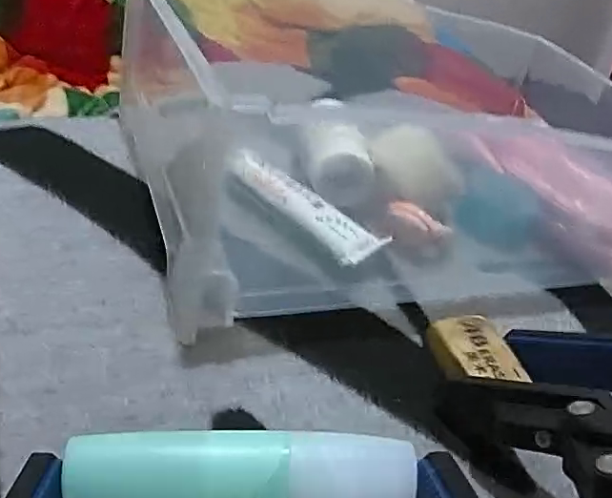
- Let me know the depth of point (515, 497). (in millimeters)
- Approximately 152 mm.
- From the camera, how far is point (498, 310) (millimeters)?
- Somewhere near 219 mm.
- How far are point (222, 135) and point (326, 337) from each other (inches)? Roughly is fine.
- roughly 3 in
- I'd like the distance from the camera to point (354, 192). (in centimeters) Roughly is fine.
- Around 16 cm.
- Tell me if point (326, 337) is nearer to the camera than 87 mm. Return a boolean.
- false
